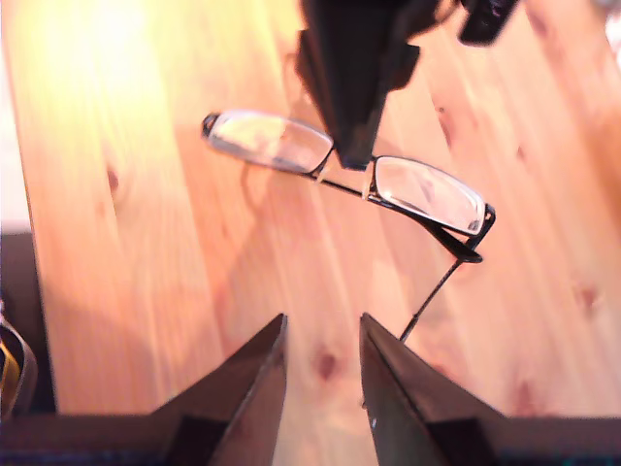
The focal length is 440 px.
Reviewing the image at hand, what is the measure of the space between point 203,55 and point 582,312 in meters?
0.398

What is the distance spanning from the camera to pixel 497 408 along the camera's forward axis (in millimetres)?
339

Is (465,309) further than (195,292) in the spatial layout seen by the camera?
Yes

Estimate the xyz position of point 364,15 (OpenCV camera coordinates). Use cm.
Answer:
(2.0, -9.3, 18.7)

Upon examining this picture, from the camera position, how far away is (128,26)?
304 millimetres

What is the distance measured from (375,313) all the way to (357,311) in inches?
0.61

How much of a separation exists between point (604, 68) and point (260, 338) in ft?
2.085

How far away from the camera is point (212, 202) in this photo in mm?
291

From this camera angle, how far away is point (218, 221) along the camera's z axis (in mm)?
289

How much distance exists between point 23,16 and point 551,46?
0.532 m

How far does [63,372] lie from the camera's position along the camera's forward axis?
0.759 ft

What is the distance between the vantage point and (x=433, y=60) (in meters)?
0.426

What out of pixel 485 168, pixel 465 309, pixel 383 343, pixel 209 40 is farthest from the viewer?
pixel 485 168

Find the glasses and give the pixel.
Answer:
(423,191)

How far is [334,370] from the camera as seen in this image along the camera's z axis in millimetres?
293

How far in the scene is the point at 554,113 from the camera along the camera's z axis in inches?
19.05

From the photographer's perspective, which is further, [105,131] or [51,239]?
[105,131]

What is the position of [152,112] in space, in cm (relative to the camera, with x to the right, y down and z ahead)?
(-10.9, -8.2, 29.3)
